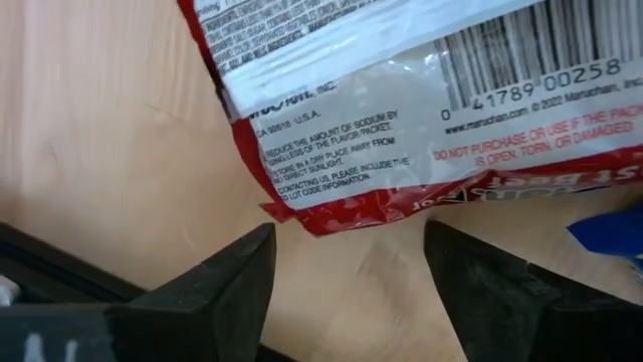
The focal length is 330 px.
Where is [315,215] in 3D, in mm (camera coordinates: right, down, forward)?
(-2, 8, 85)

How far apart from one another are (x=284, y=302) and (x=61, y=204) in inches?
3.89

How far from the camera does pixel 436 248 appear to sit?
3.78 inches

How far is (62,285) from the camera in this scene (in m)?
0.135

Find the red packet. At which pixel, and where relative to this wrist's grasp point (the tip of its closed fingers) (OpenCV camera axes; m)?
(422, 111), offset (0.009, -0.033, -0.046)

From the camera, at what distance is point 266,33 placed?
2.51 inches

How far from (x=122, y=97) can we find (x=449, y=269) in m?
0.117

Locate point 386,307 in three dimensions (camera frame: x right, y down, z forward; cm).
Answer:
(2.3, 4.6, 12.0)

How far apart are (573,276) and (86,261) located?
0.187m

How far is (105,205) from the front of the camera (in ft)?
0.416

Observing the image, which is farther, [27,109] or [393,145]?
[27,109]

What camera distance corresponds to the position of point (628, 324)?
42mm

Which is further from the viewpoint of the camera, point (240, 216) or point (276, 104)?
point (240, 216)

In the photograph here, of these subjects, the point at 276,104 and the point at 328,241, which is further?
the point at 328,241

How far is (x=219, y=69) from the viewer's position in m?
0.070

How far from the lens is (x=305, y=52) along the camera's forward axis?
6.3cm

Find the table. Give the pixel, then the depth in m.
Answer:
(100, 151), 0.118 m

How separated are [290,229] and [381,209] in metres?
0.046

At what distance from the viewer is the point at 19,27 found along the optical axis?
0.352 ft
